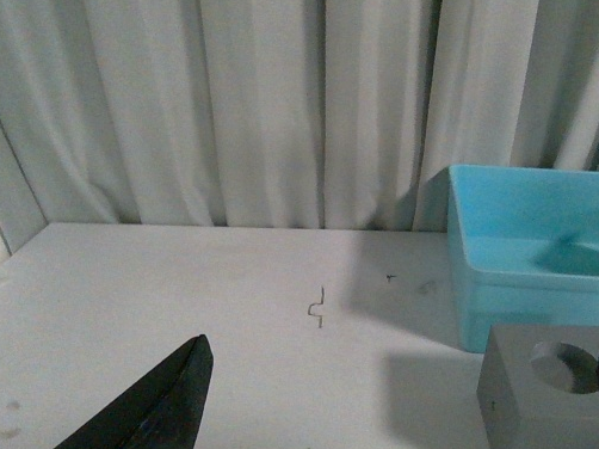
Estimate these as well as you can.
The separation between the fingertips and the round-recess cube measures 25.5 centimeters.
